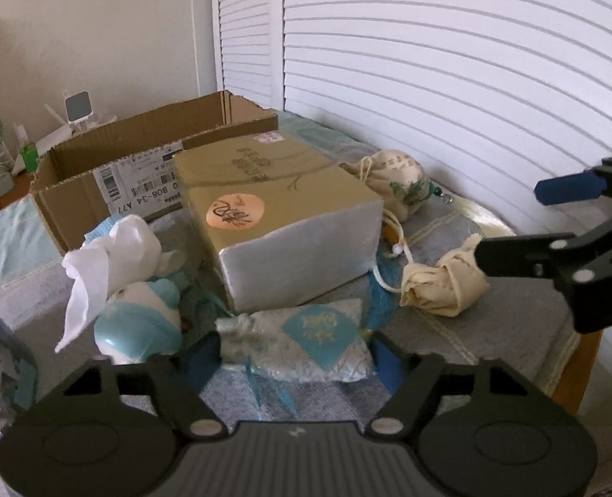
distance from the gold-and-silver box at pixel [284, 218] to the teal-and-white plush toy at pixel [139, 321] is roughly 3 inches
Of the gold-and-silver box at pixel [284, 218] and the blue-and-silver brocade sachet at pixel [300, 344], the one nearer the lens is the blue-and-silver brocade sachet.
A straight line from the blue-and-silver brocade sachet at pixel [300, 344] to point [397, 164] would be 7 inches long.
Subtracting the depth of point [278, 298] from that of point [397, 164] gives 3 inches.
By my estimate, the teal-and-white plush toy at pixel [139, 321] is 5 inches from the camera.
Between point [101, 256] and point [252, 177], the distance is 4 inches.
Between point [252, 177] and point [329, 71], the nearer to the camera turns out to be point [252, 177].
